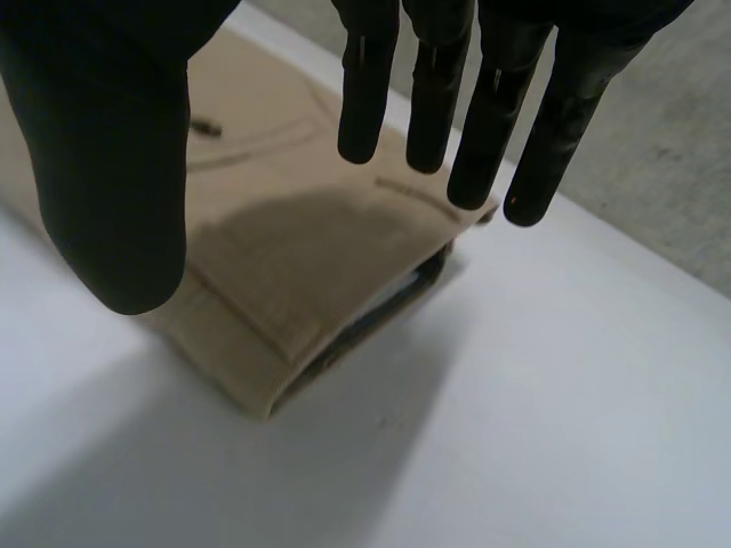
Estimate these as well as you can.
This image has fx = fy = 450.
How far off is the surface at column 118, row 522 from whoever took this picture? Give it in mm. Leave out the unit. 105
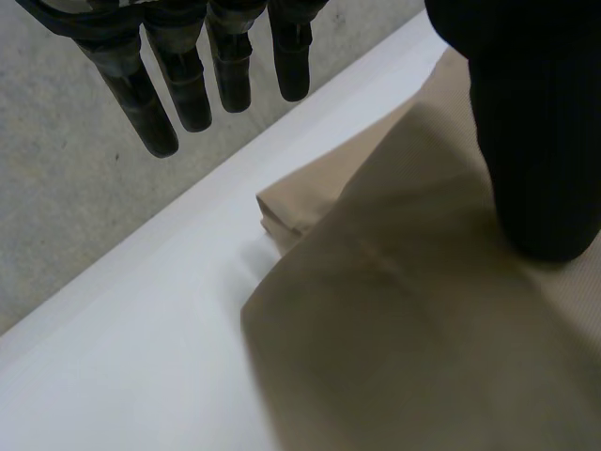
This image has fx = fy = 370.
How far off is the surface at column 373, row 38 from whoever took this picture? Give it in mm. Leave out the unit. 649
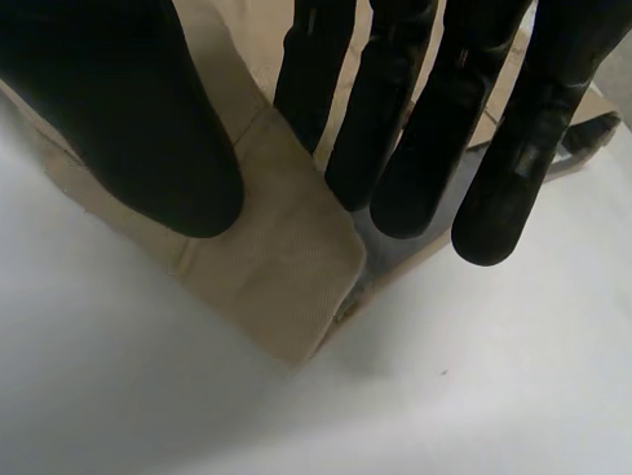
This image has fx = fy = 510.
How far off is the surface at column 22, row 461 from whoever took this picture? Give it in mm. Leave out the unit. 97
